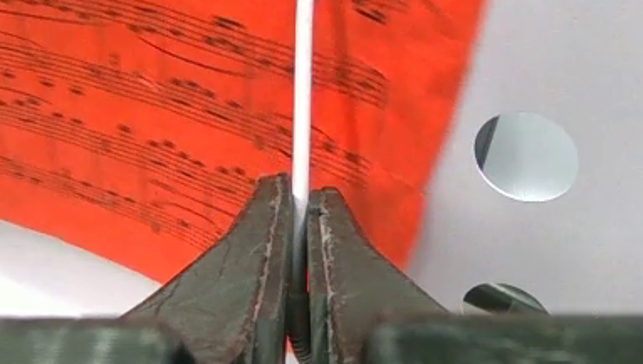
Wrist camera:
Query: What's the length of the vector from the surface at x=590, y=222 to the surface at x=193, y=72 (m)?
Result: About 0.09 m
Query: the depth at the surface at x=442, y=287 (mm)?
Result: About 175 mm
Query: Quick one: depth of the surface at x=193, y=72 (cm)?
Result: About 16 cm
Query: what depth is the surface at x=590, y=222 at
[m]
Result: About 0.15 m
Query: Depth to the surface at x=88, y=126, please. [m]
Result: About 0.18 m
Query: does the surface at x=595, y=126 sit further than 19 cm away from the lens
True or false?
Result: False
